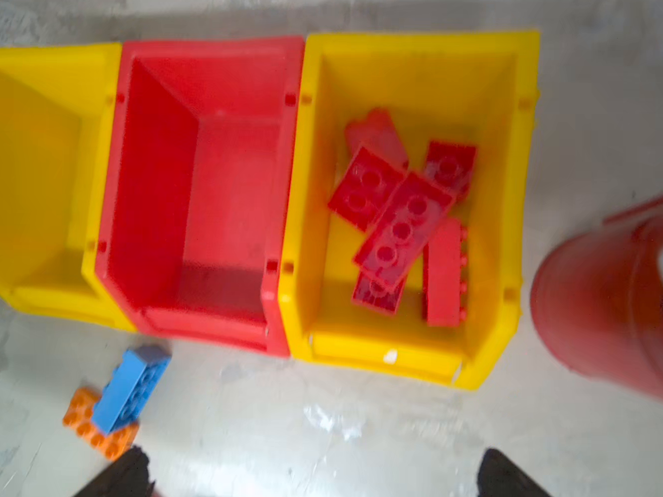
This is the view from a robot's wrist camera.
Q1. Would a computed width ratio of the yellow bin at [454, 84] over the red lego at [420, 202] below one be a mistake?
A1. Yes.

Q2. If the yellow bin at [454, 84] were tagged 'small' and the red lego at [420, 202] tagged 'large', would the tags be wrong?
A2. Yes.

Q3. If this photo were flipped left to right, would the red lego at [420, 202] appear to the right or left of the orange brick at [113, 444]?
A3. Left.

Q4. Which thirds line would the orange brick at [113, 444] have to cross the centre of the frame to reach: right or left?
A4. Right.

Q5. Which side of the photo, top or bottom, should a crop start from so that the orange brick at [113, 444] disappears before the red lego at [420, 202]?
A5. Bottom.

